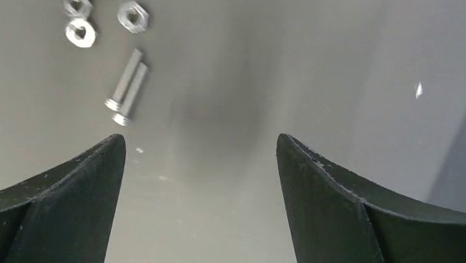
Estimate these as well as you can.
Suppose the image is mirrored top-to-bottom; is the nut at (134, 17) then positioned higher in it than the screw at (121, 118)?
No
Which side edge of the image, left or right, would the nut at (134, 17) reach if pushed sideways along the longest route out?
Right
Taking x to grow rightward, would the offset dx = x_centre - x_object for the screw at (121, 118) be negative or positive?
Positive
